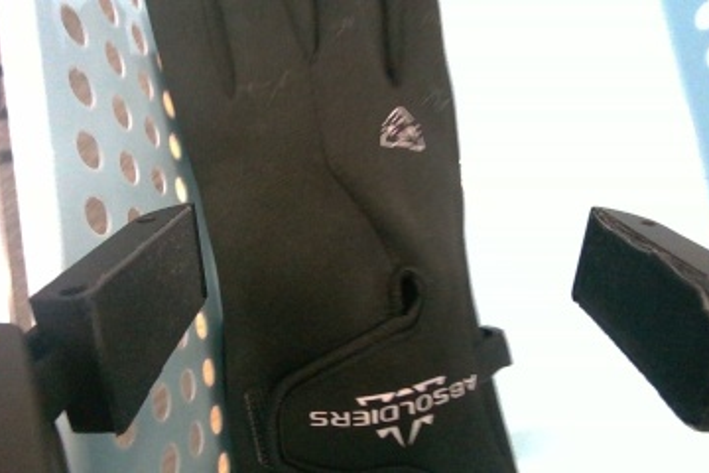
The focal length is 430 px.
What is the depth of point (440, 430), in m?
0.129
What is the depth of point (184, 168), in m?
0.142
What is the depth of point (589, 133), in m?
0.169
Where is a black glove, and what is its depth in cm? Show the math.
Position in the image: (308, 81)
Edge pixels: (218, 256), (462, 211)
Size in pixels = √((462 - 218)² + (256 - 211)²) = 248 px
True size ≈ 7.9 cm
Depth = focal length · true size / size in pixels = 430 · 7.9 / 248 = 13.7 cm
